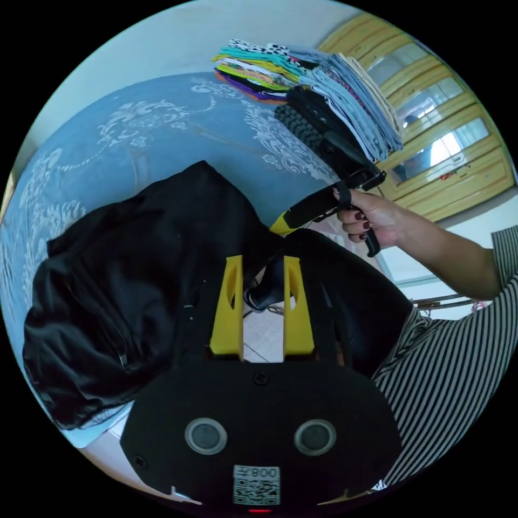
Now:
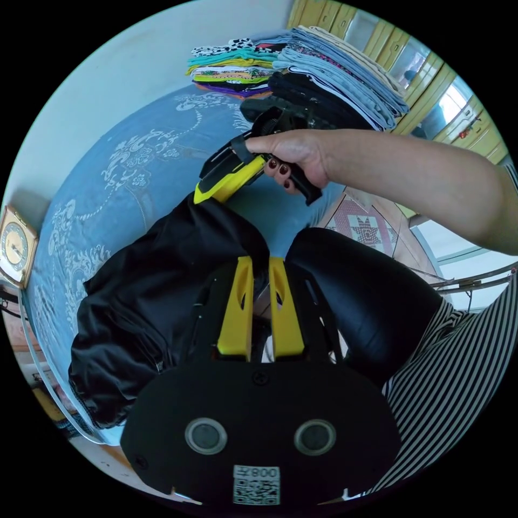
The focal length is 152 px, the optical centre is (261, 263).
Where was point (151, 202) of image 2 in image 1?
[147, 165]
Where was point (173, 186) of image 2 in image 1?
[176, 156]
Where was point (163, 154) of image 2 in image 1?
[170, 124]
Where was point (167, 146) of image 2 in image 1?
[176, 118]
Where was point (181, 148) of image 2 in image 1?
[191, 124]
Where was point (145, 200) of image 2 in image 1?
[141, 162]
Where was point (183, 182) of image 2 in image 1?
[187, 154]
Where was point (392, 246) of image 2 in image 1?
hidden
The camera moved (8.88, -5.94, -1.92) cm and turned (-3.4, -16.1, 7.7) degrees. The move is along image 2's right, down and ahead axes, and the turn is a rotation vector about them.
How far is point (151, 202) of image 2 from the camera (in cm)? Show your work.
Match in image 1: (147, 165)
Lens distortion: too large to triangulate
Depth ≈ 37.9 cm
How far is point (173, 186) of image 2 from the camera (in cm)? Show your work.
Match in image 1: (176, 156)
Lens distortion: too large to triangulate
Depth ≈ 39.4 cm
